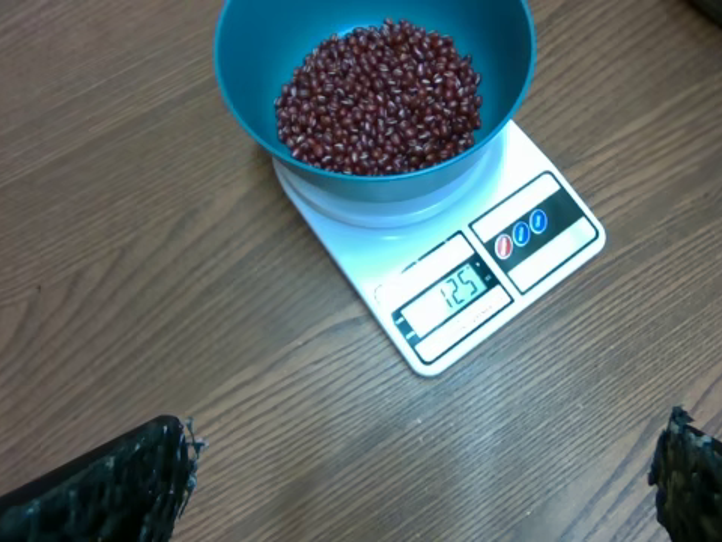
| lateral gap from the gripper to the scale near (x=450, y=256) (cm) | right by 1.4 |
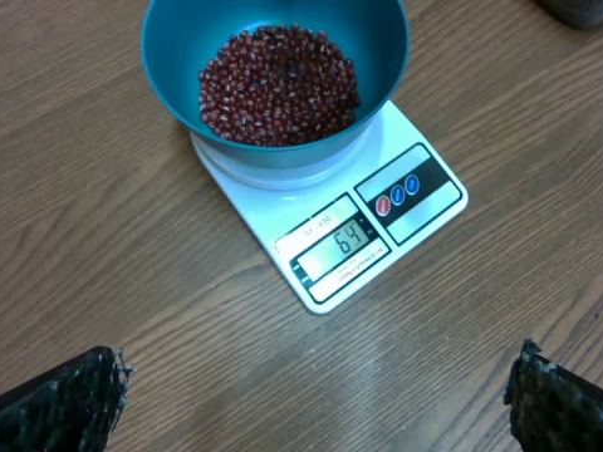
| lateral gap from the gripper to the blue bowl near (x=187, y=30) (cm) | left by 9.4 |
